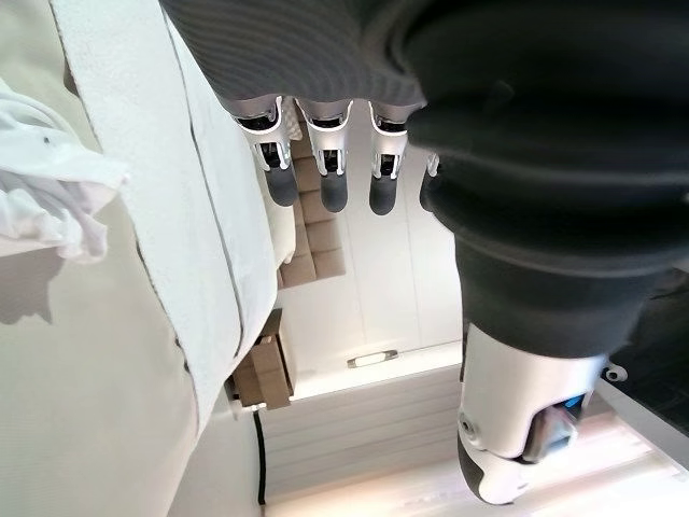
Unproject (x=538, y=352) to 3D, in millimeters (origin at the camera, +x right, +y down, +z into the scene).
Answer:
(44, 18, 80)

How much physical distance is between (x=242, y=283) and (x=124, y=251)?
18.36 inches

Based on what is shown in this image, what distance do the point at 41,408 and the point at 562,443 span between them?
35.4cm

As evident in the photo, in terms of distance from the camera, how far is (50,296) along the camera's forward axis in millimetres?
291

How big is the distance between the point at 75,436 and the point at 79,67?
1.337ft

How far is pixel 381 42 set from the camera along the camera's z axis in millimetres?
67

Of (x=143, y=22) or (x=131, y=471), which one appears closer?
(x=131, y=471)

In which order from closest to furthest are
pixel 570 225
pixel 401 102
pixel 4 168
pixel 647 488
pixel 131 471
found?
pixel 570 225
pixel 401 102
pixel 4 168
pixel 131 471
pixel 647 488

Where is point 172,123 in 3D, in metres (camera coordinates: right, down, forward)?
(-0.322, -0.279, 0.607)

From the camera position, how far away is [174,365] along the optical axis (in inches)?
18.76

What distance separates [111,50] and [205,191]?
27.9 centimetres

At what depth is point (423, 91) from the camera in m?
0.069

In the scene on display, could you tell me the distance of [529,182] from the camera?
0.062 metres

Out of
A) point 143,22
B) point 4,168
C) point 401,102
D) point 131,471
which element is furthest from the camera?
point 143,22

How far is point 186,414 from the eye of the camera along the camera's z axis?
0.494 m

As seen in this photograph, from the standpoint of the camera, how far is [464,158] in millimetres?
67

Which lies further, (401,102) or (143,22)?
(143,22)

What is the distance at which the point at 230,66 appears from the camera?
3.41 inches

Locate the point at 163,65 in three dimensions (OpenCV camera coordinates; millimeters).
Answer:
(-340, -384, 607)

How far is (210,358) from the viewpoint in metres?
0.602

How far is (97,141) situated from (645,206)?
0.508 metres

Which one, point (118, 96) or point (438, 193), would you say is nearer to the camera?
point (438, 193)

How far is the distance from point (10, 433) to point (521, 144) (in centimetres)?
35.5
